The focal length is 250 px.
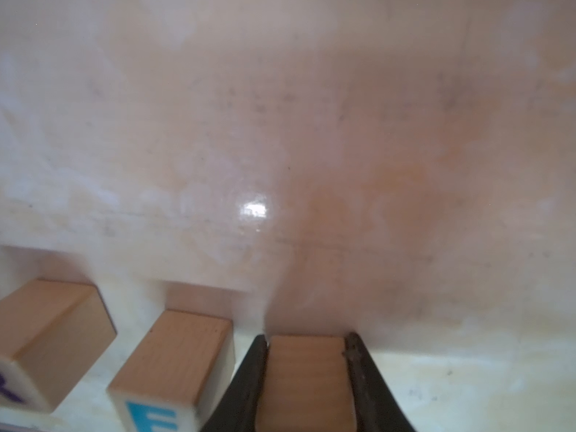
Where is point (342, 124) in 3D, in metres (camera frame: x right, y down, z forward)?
(0.014, -0.022, 0.063)

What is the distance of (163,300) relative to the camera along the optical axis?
0.103 metres

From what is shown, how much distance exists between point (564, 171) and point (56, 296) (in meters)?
0.167

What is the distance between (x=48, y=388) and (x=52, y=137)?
0.079 meters

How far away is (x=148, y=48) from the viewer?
63 mm

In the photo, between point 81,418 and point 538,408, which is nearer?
point 538,408

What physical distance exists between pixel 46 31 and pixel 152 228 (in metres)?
0.055

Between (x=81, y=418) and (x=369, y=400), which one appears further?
(x=81, y=418)

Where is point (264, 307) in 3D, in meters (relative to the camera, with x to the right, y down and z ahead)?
(-0.009, 0.032, 0.095)

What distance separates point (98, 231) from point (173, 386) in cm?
5.6

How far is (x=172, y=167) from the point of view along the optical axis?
0.076 metres

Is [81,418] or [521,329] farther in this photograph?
[81,418]

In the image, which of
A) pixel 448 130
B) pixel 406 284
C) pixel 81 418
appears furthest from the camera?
pixel 81 418

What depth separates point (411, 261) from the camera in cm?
7.6

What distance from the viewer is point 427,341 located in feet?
0.294

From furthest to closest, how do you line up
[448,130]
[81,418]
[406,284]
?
[81,418], [406,284], [448,130]

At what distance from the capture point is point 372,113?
6.0cm

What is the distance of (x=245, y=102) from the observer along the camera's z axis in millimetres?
64

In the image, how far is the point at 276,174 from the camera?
71 mm

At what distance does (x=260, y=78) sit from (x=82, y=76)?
49 mm

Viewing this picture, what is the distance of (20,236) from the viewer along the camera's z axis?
0.327 feet

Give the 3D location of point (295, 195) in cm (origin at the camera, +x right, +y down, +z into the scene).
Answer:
(0.3, -0.6, 7.3)

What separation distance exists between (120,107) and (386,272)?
0.301 ft
